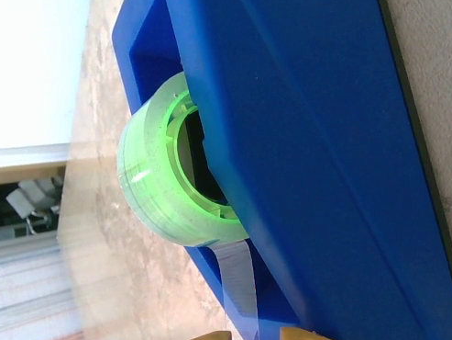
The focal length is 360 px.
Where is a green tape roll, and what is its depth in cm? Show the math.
Position in the image: (156, 161)
Edge pixels: (143, 106), (198, 246)
Span in the image = sqrt((198 - 143)^2 + (246 - 106)^2) = 150 px
Real span ≈ 3.6 cm
Distance from the camera = focal length * real span / span in the image = 360 * 3.6 / 150 = 8.6 cm
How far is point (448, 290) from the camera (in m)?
0.101
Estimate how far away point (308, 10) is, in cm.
8.8
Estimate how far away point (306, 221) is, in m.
0.081
